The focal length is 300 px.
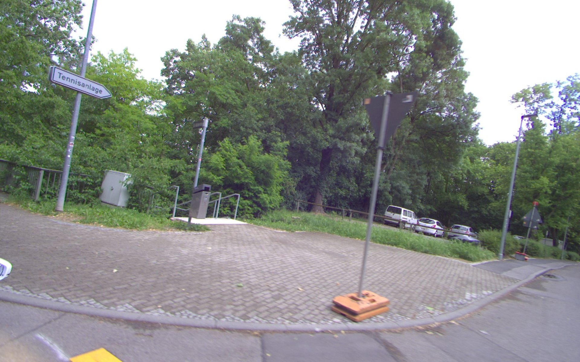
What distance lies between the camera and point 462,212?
5989 cm

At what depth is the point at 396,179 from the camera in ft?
102

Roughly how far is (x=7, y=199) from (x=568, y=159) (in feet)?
121

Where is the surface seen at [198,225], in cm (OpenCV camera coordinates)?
(-250, 94, 806)

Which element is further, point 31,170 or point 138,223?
point 31,170

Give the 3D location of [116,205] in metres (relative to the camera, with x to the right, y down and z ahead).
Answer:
(-5.30, 0.49, 9.03)

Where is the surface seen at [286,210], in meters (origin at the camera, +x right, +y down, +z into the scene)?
(-0.28, 1.19, 17.64)

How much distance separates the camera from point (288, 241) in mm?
8717

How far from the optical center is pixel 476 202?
6012cm

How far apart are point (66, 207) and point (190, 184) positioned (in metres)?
10.3

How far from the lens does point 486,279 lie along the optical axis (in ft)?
25.8

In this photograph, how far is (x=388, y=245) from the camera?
11371 millimetres

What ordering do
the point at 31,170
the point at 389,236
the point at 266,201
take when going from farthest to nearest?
the point at 266,201 → the point at 389,236 → the point at 31,170

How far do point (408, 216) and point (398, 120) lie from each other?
2603cm

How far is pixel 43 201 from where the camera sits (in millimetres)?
8405

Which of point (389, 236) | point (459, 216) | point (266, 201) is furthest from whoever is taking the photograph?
point (459, 216)

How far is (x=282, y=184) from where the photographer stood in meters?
18.8

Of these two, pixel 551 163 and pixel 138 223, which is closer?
pixel 138 223

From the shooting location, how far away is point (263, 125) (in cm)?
1872

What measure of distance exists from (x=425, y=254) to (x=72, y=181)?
37.5 feet

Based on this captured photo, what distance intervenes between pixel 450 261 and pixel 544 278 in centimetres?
354

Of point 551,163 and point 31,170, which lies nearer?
point 31,170

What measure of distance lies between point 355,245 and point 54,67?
950cm
